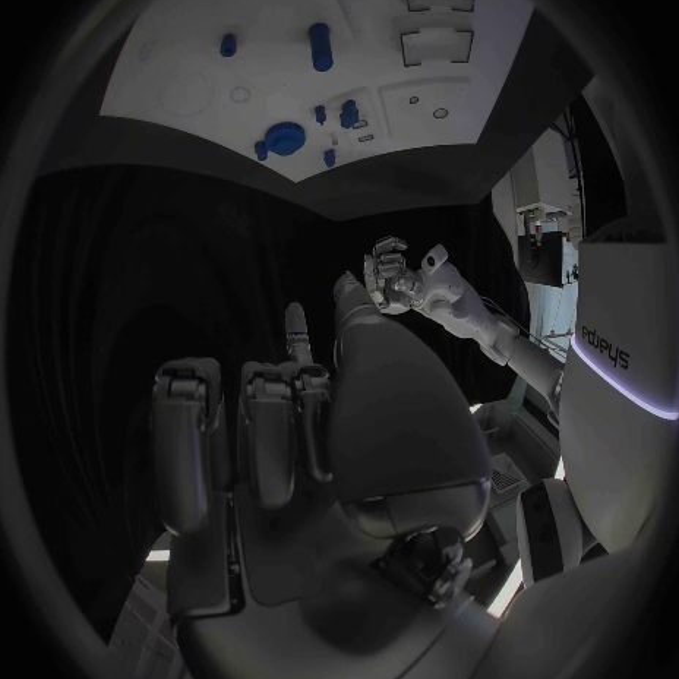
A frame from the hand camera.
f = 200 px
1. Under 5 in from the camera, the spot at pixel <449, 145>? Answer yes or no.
No.
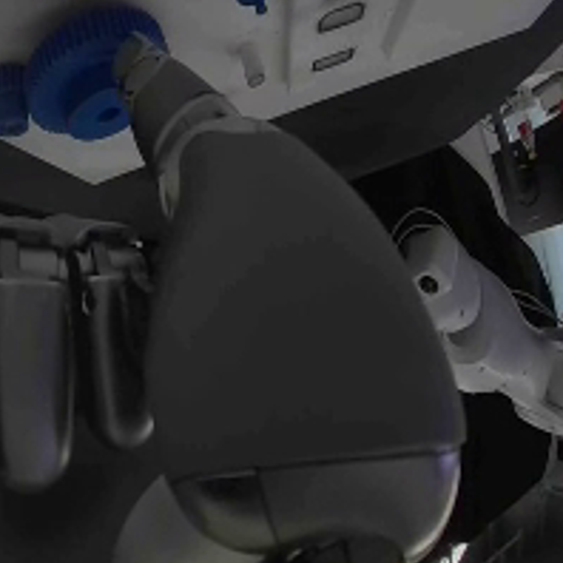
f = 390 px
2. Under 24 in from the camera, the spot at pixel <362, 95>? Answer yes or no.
Yes.
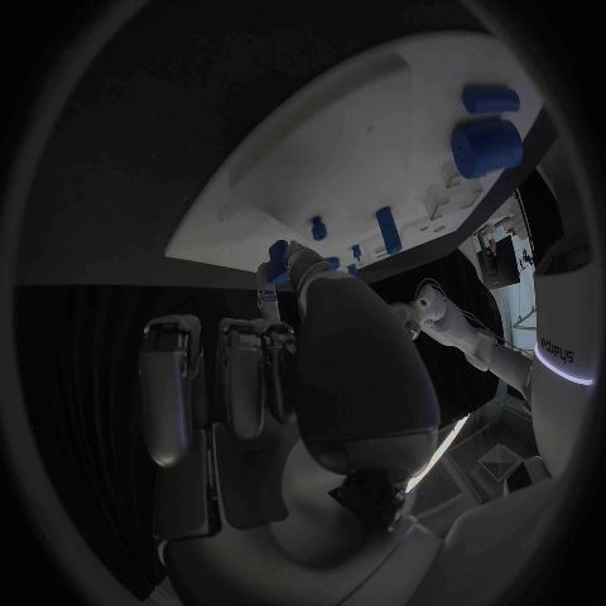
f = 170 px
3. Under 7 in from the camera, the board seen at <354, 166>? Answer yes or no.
Yes.
